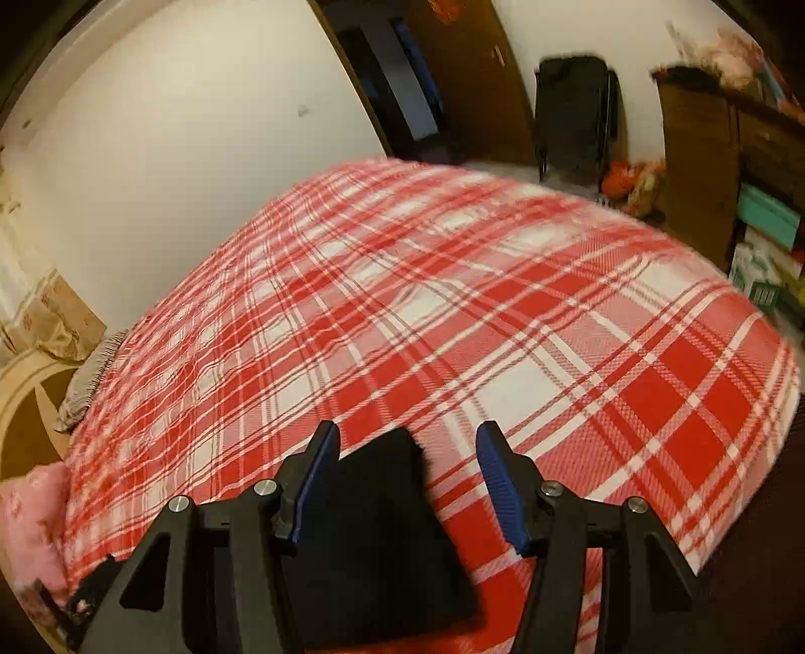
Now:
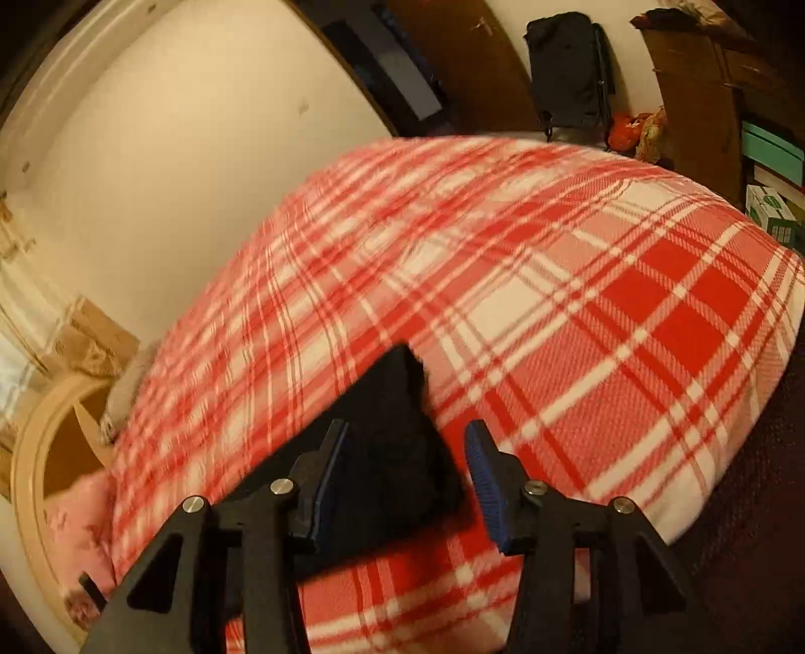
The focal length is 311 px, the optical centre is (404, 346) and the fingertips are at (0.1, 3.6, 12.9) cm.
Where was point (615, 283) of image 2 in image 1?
[634, 385]
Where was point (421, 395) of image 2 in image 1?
[423, 478]
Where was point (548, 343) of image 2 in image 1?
[564, 445]
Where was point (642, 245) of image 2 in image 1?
[661, 342]
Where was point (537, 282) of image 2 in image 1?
[554, 370]
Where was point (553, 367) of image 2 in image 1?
[569, 472]
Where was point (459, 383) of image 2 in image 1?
[466, 473]
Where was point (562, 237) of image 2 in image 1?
[580, 318]
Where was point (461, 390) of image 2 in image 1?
[468, 481]
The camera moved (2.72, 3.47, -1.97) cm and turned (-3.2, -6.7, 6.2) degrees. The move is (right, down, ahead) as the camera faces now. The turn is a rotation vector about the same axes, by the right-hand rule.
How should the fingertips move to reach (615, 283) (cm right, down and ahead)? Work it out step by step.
Same point in image 1: (634, 385)
Lens distortion: too large to triangulate
Estimated depth ≈ 14.7 cm
Right of the camera ≈ 12.2 cm
Down from the camera ≈ -3.6 cm
From the fingertips = (right, down, depth) - fingertips = (12.2, -3.6, 14.7) - (0.1, 3.6, 12.9) = (12.1, -7.2, 1.8) cm
Between the fingers? no
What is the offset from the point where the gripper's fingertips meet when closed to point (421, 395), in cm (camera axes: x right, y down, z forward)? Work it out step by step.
Same point in image 1: (423, 478)
Lens distortion: too large to triangulate
Estimated depth ≈ 18.3 cm
Right of the camera = (x - centre x) · depth / focal length = (421 - 404) · 18.3 / 311 = 1.0 cm
Down from the camera = (y - centre y) · depth / focal length = (395 - 346) · 18.3 / 311 = 2.9 cm
From the fingertips = (right, down, depth) - fingertips = (1.0, 2.9, 18.3) - (0.1, 3.6, 12.9) = (0.9, -0.7, 5.4) cm
Between the fingers? no
